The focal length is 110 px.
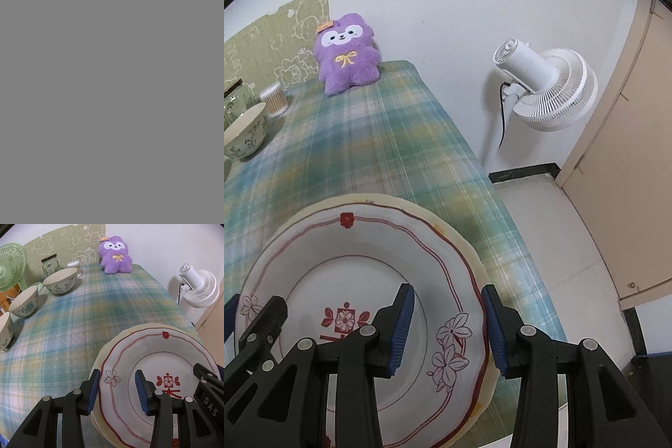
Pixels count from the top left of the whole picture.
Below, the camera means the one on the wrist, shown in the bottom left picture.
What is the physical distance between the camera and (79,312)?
0.260 metres

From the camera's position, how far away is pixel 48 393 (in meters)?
0.147

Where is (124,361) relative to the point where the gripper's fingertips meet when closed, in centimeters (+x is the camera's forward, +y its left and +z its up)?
(0.5, -0.9, 1.2)

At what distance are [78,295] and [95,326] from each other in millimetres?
150

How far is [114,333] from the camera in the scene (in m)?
0.215

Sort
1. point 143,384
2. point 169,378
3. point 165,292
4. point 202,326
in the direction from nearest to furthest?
1. point 143,384
2. point 169,378
3. point 165,292
4. point 202,326

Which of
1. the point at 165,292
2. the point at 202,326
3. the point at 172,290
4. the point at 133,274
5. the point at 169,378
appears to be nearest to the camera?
the point at 169,378

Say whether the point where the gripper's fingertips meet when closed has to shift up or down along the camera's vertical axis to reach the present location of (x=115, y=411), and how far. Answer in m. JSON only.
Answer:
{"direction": "down", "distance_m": 0.031}

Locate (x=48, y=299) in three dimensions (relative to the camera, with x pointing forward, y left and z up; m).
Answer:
(0.320, 0.232, 0.137)

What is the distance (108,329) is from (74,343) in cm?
7.7

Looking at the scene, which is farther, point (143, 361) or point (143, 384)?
point (143, 361)

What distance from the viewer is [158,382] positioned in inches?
4.98

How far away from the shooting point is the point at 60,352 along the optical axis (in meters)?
0.196

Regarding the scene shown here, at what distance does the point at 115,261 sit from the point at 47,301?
30.4cm

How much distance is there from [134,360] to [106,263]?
41.2cm

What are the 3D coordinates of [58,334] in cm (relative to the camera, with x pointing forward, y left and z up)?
(22.2, 12.2, 0.6)

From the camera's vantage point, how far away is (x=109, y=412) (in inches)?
3.33

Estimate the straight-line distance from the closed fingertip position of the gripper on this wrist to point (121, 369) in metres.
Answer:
0.007

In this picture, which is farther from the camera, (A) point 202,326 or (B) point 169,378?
(A) point 202,326

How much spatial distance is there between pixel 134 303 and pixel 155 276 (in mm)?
487

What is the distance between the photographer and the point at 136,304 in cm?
26.7

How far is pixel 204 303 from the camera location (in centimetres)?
40.0

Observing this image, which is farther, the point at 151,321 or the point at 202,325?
the point at 202,325

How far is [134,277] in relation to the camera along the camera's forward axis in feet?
1.218

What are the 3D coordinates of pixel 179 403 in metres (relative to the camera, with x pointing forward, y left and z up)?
(0.060, -0.054, -0.053)

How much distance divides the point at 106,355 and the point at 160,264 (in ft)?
2.218

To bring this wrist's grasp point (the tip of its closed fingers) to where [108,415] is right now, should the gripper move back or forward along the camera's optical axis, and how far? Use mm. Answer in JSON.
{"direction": "back", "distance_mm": 45}
